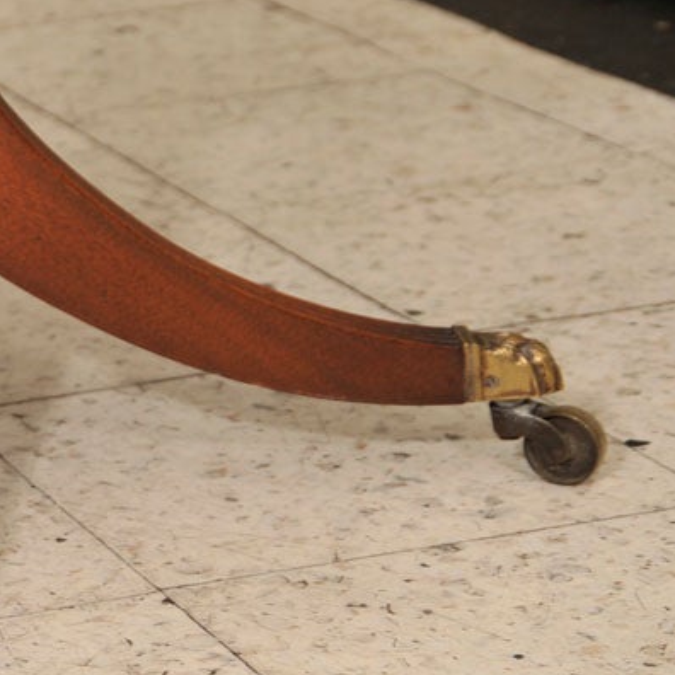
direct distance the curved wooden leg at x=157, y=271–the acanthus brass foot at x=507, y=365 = 0.2 meters.
